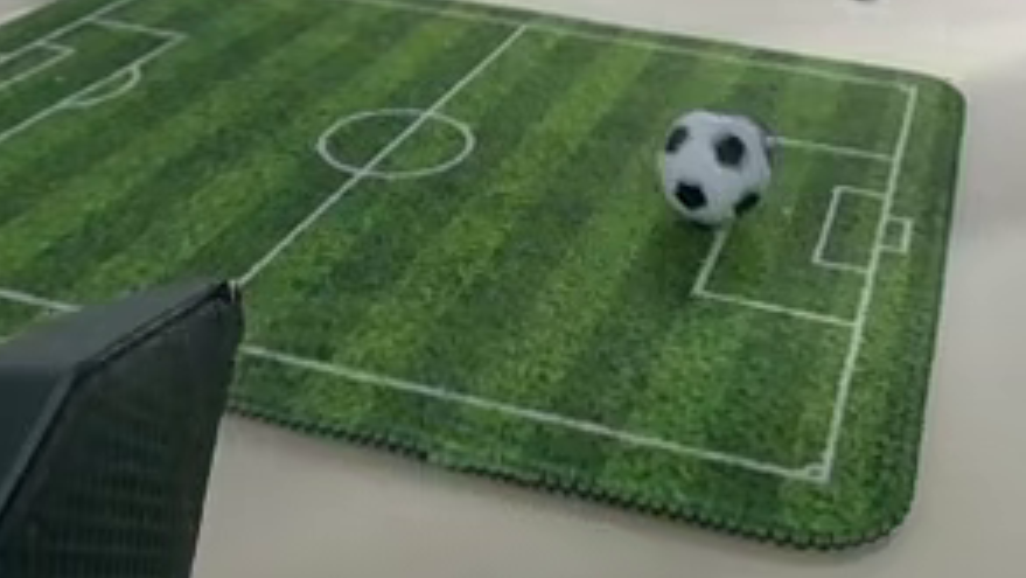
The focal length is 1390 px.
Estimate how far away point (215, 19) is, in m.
0.351
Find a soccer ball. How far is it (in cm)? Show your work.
Location: (716, 162)
Opposite edges: (660, 169), (772, 169)
Size in pixels = 772 - 660 = 112 px
Actual size ~ 2.2 cm
Depth = focal length * actual size / size in pixels = 1390 * 2.2 / 112 = 27.3 cm
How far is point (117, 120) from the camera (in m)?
0.291
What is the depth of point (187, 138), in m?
0.285
